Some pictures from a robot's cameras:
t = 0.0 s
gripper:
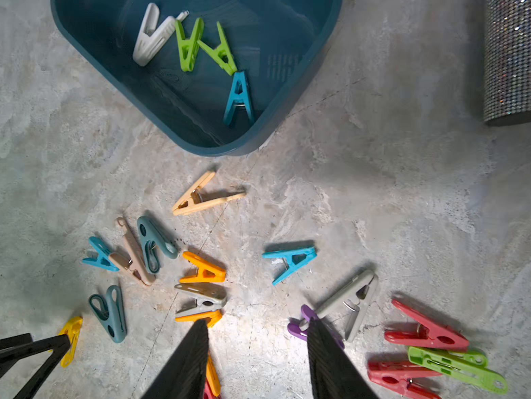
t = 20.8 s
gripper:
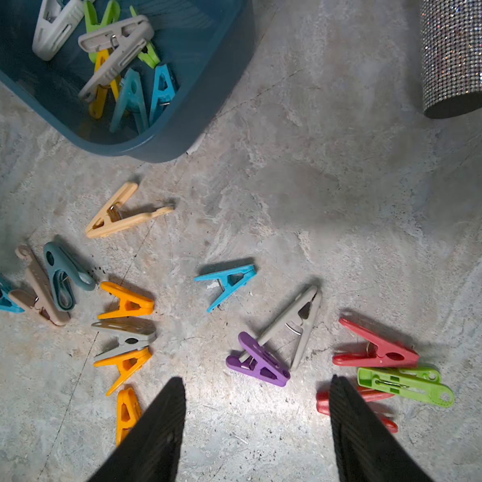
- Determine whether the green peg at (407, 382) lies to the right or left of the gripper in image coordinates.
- Right.
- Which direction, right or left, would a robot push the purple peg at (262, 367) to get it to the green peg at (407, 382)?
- Right.
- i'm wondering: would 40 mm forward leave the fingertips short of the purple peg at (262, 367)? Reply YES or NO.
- YES.
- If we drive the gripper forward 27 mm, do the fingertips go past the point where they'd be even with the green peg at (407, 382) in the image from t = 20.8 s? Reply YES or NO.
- NO.
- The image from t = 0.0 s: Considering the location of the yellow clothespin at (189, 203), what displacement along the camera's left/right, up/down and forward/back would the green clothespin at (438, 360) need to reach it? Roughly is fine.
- Left by 204 mm / up by 112 mm / forward by 52 mm.
